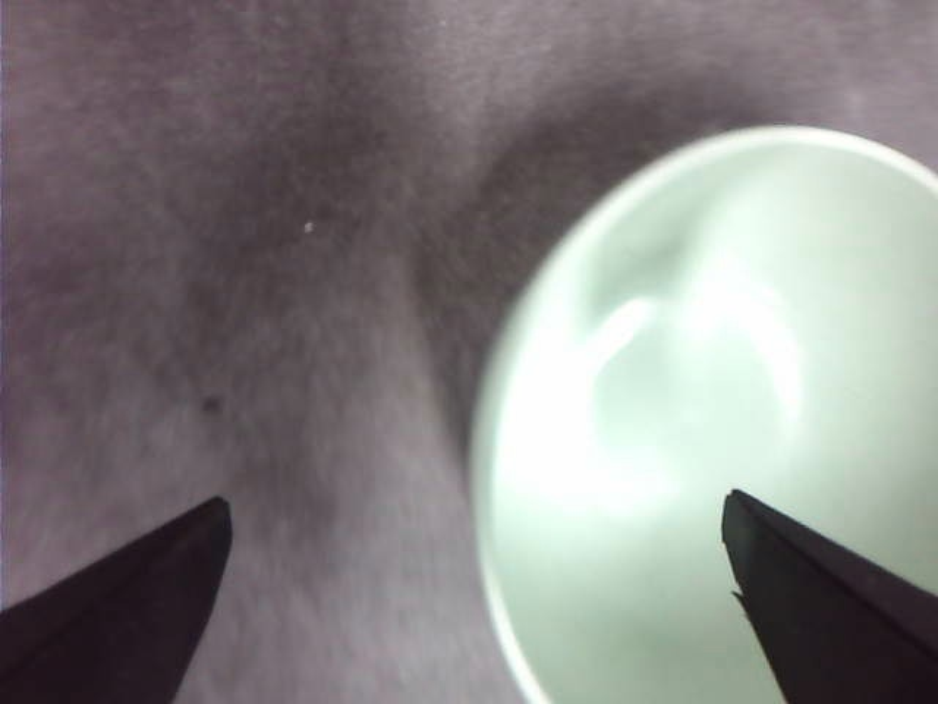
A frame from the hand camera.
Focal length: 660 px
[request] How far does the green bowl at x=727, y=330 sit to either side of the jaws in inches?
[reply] 2.6 inches right
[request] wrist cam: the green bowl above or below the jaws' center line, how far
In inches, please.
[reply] 0.5 inches up
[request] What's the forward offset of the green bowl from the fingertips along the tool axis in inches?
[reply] about 2.7 inches
